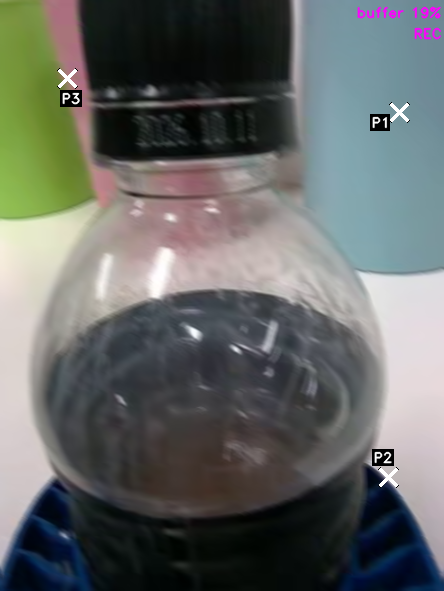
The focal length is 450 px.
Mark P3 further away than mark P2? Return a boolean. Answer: True
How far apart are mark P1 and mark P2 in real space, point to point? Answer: 9.1 in
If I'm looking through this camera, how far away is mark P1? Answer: 11.9 in
